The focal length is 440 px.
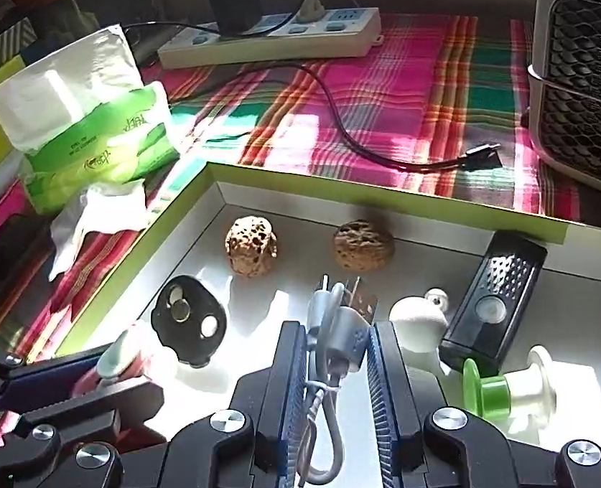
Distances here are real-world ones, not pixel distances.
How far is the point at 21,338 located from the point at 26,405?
146 millimetres

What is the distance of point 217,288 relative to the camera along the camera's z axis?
0.773 ft

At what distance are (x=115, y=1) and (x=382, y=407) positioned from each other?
657mm

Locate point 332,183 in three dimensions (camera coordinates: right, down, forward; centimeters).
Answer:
(1.6, -3.0, 22.1)

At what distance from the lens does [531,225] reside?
0.588 ft

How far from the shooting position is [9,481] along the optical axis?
0.09 meters

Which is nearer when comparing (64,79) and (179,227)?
(179,227)

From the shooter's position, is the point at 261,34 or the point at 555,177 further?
the point at 261,34

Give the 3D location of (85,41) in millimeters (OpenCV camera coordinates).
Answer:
(-174, -158, 295)

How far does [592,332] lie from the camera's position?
0.17 metres

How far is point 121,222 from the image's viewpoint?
28.1cm

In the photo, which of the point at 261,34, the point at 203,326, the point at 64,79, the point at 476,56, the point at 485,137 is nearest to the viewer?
the point at 203,326

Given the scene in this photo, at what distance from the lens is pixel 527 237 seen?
184 millimetres

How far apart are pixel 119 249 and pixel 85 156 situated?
8.8 cm

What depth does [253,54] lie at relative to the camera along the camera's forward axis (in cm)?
42.6

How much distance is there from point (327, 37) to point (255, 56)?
8.5 centimetres

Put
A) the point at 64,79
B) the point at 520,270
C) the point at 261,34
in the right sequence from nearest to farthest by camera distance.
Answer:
the point at 520,270 → the point at 64,79 → the point at 261,34

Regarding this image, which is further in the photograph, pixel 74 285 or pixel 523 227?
pixel 74 285

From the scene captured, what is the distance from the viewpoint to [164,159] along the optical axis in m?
0.33

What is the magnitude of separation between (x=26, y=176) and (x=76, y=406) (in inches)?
10.08

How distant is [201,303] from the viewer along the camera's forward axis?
20.4 cm

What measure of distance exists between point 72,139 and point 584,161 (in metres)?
0.37

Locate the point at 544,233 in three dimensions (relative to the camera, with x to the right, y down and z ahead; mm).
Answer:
(109, -4, 178)
